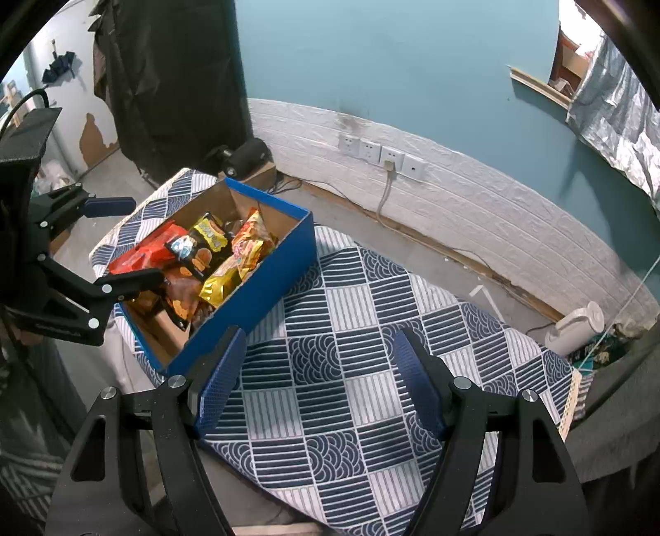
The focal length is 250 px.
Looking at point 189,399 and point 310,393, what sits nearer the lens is point 189,399.
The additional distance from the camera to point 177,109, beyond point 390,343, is 14 in.
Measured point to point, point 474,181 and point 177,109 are 43 in apart.
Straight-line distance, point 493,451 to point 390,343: 11 in.
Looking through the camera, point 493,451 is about 10 in away.
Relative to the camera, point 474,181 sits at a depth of 26 in.
